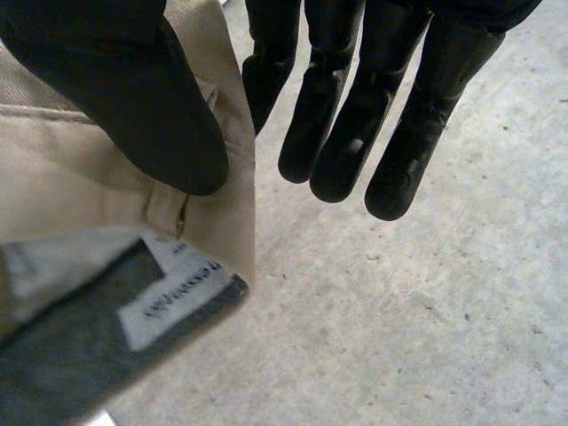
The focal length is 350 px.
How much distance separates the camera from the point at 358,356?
0.62m

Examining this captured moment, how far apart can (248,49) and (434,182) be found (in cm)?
57.5

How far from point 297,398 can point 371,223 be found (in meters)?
0.35

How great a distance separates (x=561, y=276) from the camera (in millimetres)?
604

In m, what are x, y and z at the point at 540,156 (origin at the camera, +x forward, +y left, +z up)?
(0.678, -0.508, 0.105)

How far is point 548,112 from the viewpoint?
2.311 feet

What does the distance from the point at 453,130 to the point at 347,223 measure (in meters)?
0.30

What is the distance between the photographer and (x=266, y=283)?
0.70 metres

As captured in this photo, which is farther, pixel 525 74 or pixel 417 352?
pixel 525 74

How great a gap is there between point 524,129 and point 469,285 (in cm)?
34.6

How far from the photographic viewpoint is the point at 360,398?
0.60 meters

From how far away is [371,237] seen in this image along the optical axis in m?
0.69

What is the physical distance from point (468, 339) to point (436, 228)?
203 mm

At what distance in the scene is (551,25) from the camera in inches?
30.08

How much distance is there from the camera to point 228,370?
0.66 meters

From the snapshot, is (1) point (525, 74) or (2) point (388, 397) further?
(1) point (525, 74)

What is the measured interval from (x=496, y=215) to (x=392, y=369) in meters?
0.35

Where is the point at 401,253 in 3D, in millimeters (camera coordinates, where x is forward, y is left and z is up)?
(668, -231, -83)

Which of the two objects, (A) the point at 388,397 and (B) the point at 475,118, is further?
(B) the point at 475,118

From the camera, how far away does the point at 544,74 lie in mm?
731

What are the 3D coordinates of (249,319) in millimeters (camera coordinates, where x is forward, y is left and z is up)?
(680, 61, -214)
